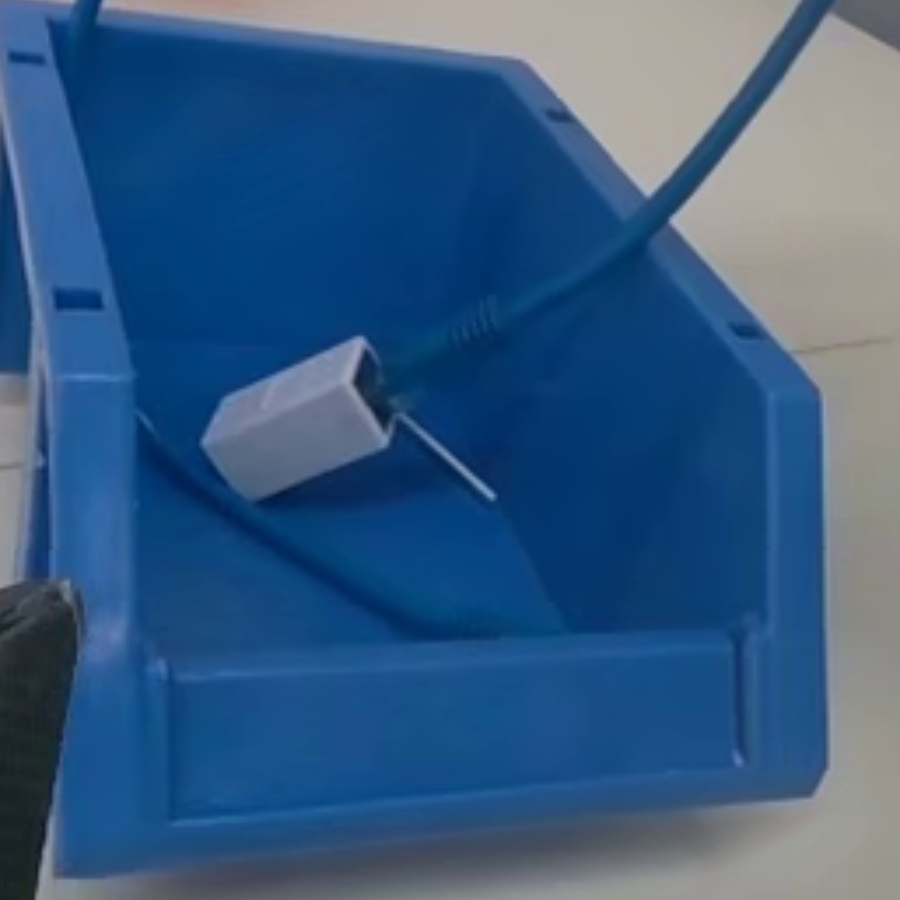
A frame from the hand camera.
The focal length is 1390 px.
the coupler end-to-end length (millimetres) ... 39
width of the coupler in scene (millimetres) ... 23
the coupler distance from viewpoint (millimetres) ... 285
